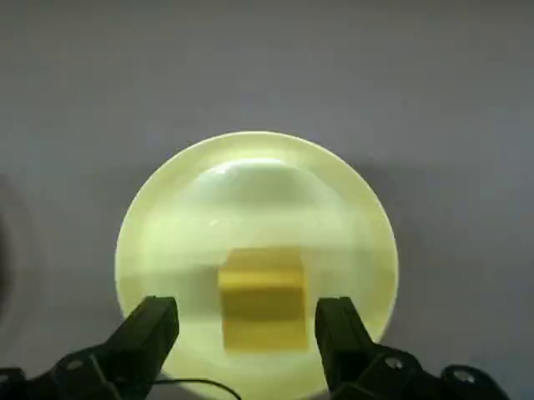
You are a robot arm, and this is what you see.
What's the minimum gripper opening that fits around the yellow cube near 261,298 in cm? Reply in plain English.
A gripper closing on the yellow cube near 261,298 needs an opening of about 4.7 cm.
